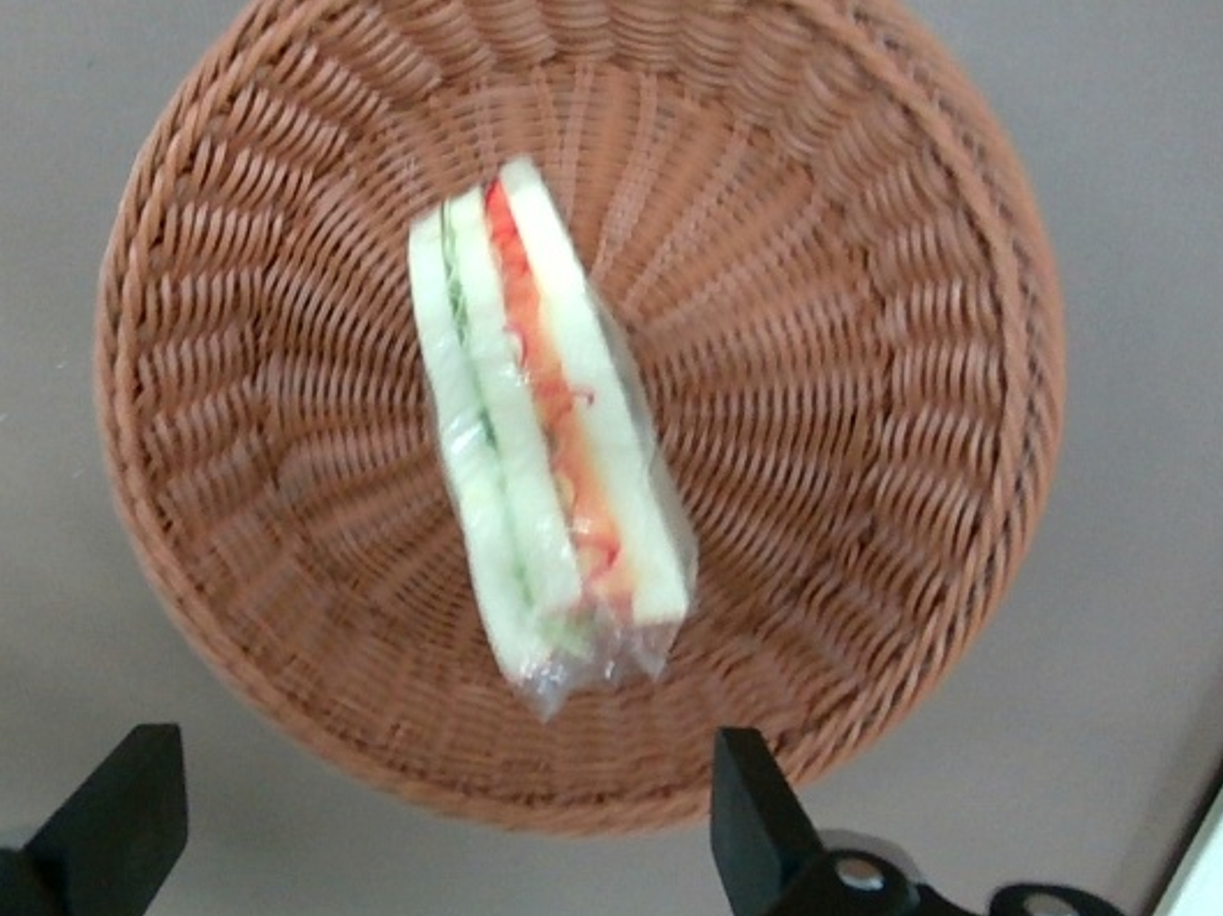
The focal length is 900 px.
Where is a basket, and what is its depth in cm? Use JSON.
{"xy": [239, 281], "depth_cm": 30.4}
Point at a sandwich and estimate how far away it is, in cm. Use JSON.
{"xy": [546, 442], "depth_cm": 22.6}
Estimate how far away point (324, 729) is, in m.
0.31
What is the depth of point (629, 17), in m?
0.26
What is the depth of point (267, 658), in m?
0.32
